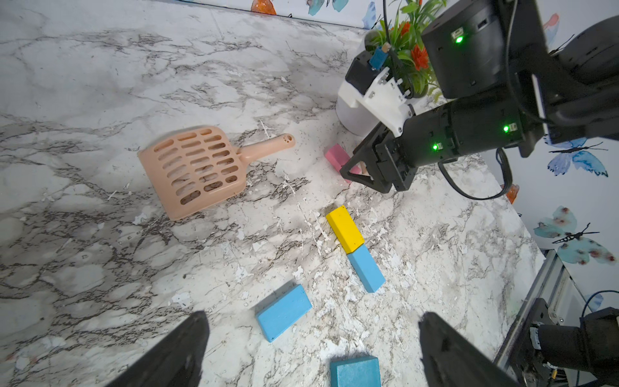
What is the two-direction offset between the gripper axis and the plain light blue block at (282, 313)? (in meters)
left: 0.033 m / down: 0.127 m
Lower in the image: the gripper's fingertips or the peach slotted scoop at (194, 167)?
the gripper's fingertips
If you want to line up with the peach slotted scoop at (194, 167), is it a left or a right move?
left
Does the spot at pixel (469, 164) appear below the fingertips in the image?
no
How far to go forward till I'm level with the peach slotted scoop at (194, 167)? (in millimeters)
170 mm
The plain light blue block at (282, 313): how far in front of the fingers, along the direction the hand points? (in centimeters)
9.7 cm
